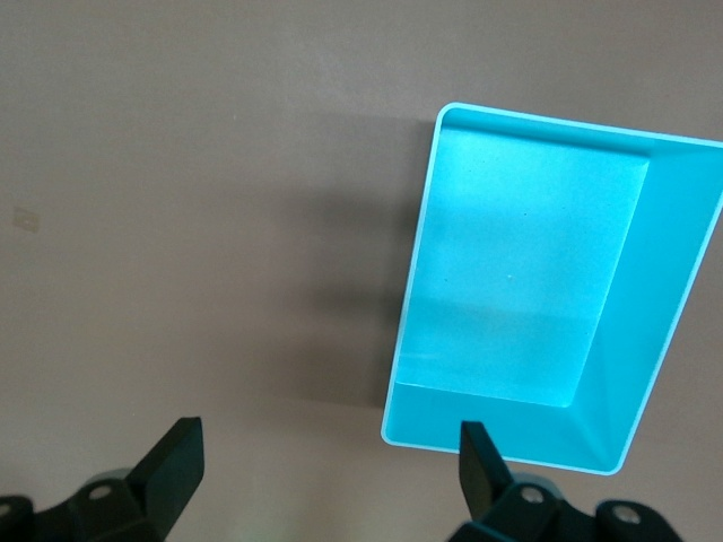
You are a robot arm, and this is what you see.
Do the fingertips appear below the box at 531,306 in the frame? Yes
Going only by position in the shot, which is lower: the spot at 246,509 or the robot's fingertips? The spot at 246,509
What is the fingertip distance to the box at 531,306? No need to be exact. About 37 centimeters
